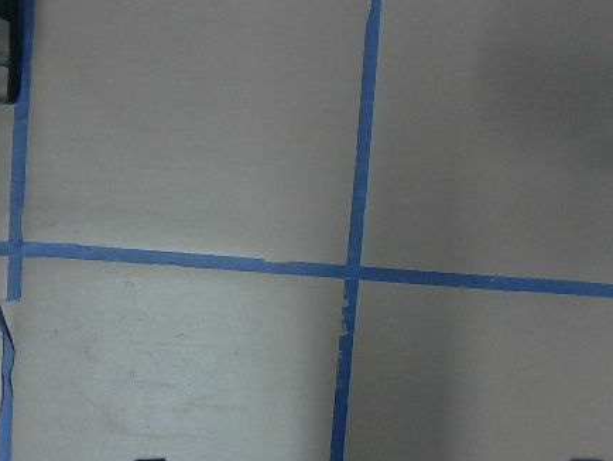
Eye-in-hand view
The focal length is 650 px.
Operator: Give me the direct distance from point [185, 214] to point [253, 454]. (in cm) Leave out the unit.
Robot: 18.4
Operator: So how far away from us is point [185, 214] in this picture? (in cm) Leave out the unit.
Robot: 47.4
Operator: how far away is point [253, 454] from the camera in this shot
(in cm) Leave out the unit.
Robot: 48.4
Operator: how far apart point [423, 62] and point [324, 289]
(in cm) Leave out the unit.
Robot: 17.8
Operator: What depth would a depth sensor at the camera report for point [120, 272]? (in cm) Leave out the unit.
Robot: 47.6
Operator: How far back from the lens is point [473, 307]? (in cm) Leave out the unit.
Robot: 48.1
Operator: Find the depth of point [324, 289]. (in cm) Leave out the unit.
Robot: 47.8
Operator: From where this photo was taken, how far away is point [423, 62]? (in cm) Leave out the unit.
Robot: 47.1
